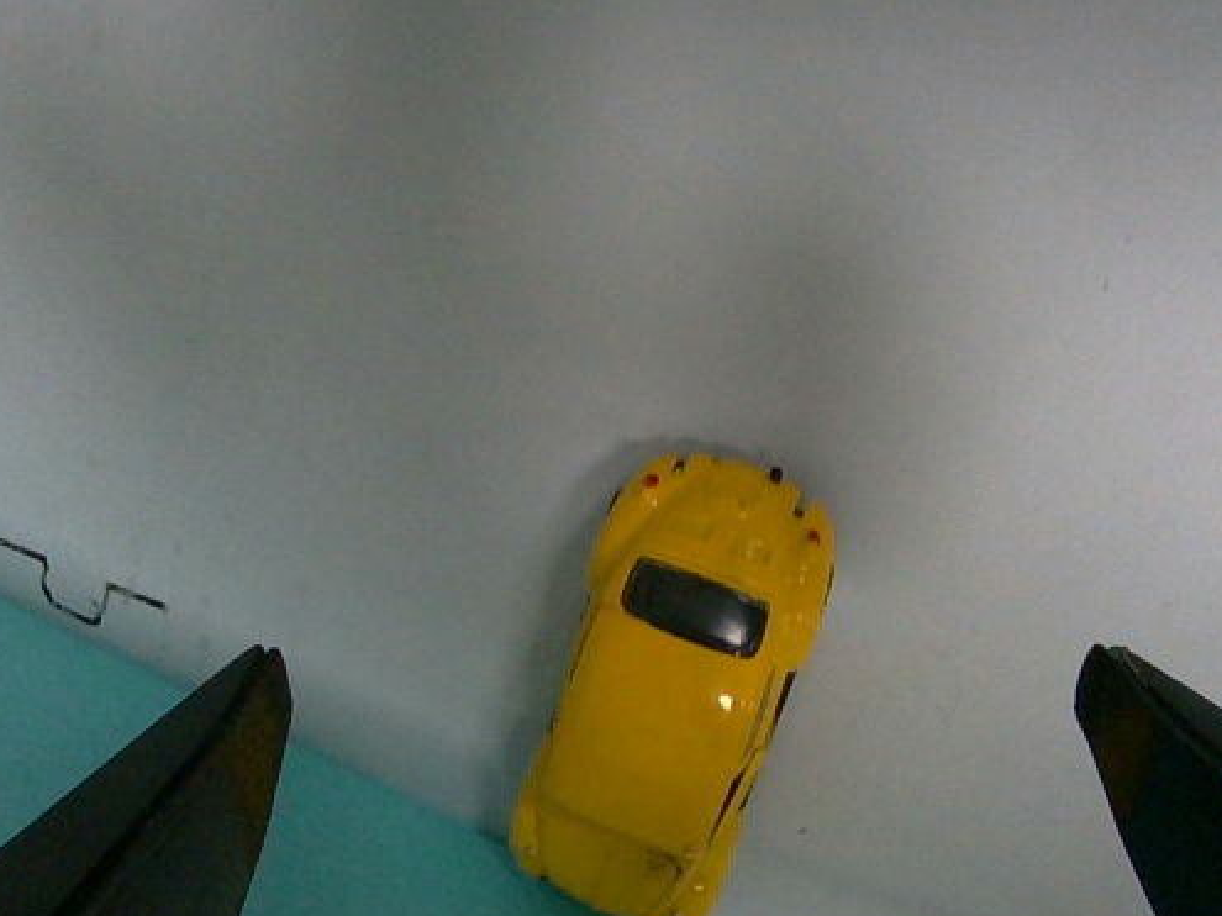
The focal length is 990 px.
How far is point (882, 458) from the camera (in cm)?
18.6
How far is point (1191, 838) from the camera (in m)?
0.084
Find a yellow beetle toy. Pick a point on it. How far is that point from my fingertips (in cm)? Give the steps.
Where the fingertips would meet: at (665, 654), depth ≈ 10.2 cm
Yellow beetle toy: at (685, 687), depth ≈ 16.8 cm
Forward = object depth − fingertip depth = 16.8 − 10.2 = 6.6 cm
Right of the fingertips ≈ 0.9 cm
Down from the fingertips ≈ 2.0 cm
Straight-line distance = √(forward² + right² + down²) = √(6.6² + 0.9² + 2.0²) = 7.0 cm
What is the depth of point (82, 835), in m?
0.072
